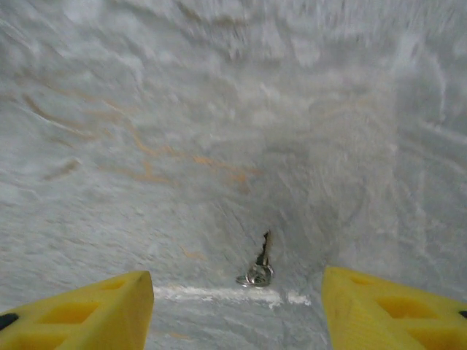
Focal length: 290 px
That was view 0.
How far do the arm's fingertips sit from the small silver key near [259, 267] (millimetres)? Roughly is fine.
The separation between the fingertips and the small silver key near [259, 267] measures 57 mm.
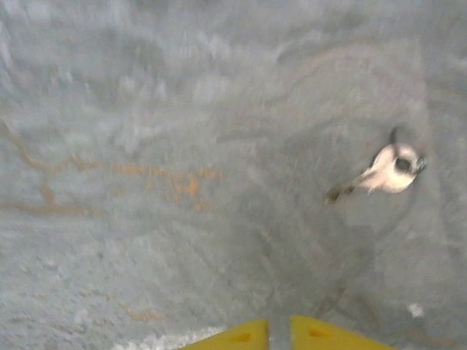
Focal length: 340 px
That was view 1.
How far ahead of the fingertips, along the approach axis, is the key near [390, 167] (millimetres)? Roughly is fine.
The along-axis distance from the fingertips to the key near [390, 167] works out to 31 mm.
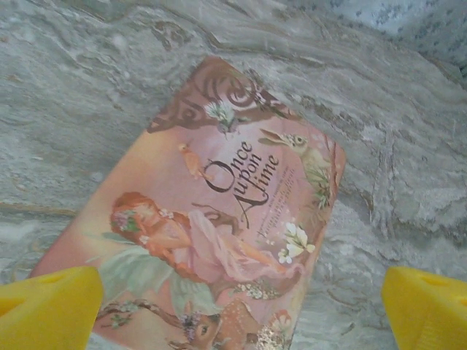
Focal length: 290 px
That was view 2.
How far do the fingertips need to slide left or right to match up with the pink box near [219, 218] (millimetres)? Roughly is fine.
Compared with the fingertips, the pink box near [219, 218] sits off to the side by 17 mm to the left.
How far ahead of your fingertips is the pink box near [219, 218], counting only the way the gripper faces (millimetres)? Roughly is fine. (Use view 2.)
In the gripper's forward direction, the gap from the tips to the pink box near [219, 218] measures 118 mm.
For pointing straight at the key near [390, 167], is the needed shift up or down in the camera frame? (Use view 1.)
To be aimed dead at the key near [390, 167], I should move in my camera view up.
